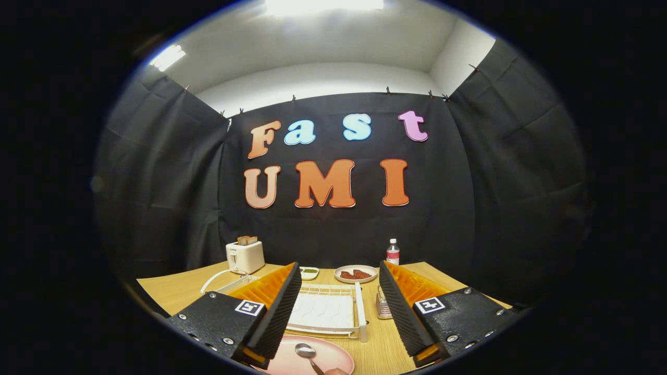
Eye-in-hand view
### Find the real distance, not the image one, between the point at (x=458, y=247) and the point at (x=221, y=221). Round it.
150 cm

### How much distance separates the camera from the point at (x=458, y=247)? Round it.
76 cm

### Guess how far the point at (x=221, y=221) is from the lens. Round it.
95 cm

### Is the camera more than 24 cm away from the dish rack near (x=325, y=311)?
yes

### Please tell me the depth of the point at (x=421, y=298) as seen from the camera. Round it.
7 cm

